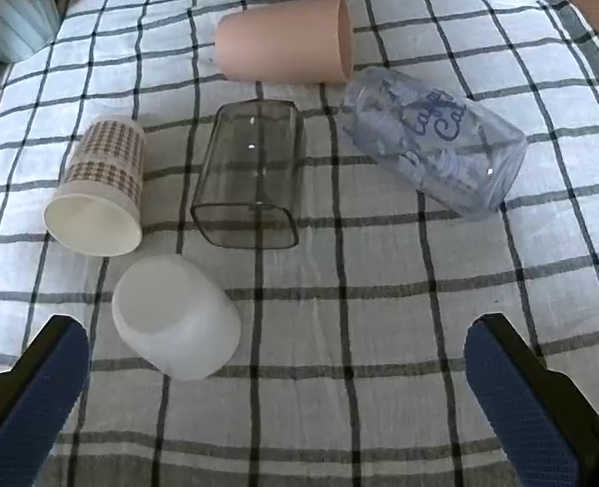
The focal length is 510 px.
| the point at column 119, row 87 rearward offset from the point at column 19, row 391 | 0.37 m. |
| measured distance the point at column 100, row 276 to the point at column 34, row 420 | 0.29 m. |
| the point at column 483, row 289 vs the point at column 75, row 359 farther | The point at column 483, row 289. |
| nearest to cam (the point at column 34, row 420|the point at column 146, row 28) | The point at column 34, row 420. |
| the point at column 100, row 276 distance to camera | 0.36 m. |
